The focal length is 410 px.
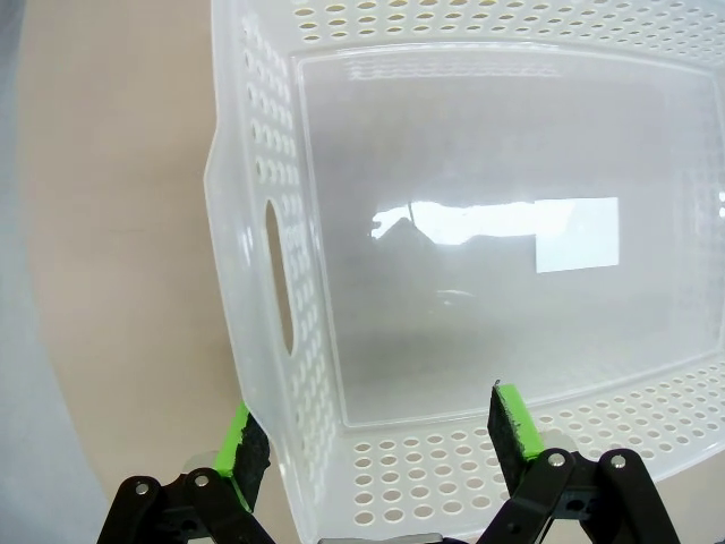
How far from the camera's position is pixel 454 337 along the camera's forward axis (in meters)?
0.194

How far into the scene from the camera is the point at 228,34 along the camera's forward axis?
0.100 m

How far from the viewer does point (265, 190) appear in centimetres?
12.6

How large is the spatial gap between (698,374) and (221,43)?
0.301 meters

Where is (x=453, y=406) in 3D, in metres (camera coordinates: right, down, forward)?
(0.047, 0.066, 0.202)

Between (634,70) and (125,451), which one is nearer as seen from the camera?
(634,70)

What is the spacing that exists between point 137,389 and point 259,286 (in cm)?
13.9

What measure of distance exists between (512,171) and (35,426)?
338mm

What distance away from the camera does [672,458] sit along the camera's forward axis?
0.464ft

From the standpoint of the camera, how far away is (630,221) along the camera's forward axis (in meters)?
0.182

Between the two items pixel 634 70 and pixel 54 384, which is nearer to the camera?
pixel 634 70

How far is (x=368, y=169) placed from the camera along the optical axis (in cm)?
17.8

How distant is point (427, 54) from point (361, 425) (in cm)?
18.4

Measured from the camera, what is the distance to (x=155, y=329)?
19.3cm

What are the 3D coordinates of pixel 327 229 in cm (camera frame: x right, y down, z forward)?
(-1.5, -2.2, 18.3)

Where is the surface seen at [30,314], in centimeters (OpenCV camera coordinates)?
(-20.3, 2.2, 19.2)

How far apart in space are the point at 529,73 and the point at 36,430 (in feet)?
1.225

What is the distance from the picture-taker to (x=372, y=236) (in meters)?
0.184

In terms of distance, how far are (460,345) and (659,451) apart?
0.389 ft

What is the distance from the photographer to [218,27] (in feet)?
0.323
